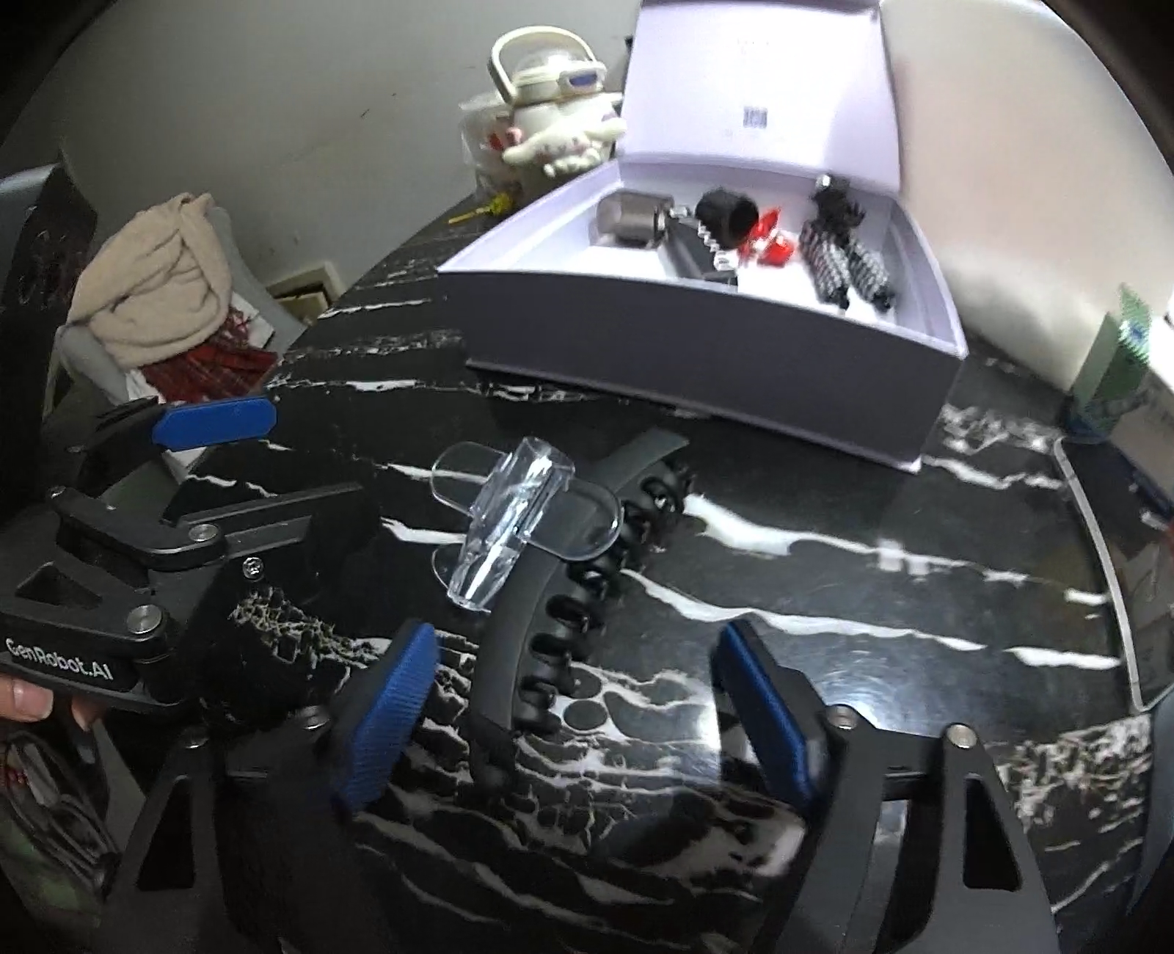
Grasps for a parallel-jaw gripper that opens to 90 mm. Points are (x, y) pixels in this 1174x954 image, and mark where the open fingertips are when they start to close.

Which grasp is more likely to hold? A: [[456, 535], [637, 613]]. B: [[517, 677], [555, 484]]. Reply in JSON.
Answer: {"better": "A", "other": "too_narrow"}

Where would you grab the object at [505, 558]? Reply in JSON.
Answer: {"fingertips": [[452, 534], [635, 628]]}

